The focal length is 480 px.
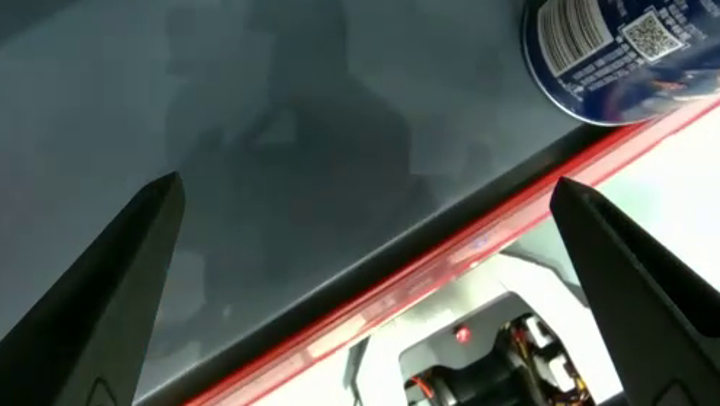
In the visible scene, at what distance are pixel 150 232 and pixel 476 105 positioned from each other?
13.0cm

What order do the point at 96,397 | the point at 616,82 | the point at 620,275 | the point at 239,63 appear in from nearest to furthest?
the point at 96,397 < the point at 620,275 < the point at 616,82 < the point at 239,63

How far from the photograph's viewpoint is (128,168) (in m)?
0.174

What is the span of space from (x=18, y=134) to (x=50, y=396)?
14.5 centimetres

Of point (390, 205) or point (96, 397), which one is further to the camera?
point (390, 205)

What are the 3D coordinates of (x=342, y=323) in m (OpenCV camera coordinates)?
(-0.007, 0.045, 0.175)

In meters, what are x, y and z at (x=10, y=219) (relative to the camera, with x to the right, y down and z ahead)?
(-0.130, 0.006, 0.169)

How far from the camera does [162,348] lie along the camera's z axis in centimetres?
17.0

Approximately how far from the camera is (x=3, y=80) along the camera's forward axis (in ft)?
0.563

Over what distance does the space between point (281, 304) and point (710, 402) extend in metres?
0.129

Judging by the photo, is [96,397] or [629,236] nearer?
[96,397]

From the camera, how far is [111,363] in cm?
8.4

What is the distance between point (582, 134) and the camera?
0.621 feet

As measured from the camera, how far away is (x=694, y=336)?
82 millimetres

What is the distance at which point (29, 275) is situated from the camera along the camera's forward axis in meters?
0.168

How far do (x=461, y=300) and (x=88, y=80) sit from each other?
821 mm

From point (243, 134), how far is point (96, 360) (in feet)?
0.373

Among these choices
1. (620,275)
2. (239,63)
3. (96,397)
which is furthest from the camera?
(239,63)

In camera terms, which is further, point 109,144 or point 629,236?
point 109,144

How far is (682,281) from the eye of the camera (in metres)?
0.095

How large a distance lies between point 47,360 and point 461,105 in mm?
157

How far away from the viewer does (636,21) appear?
5.14 inches

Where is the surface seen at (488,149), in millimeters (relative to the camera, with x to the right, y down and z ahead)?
(48, -21, 185)
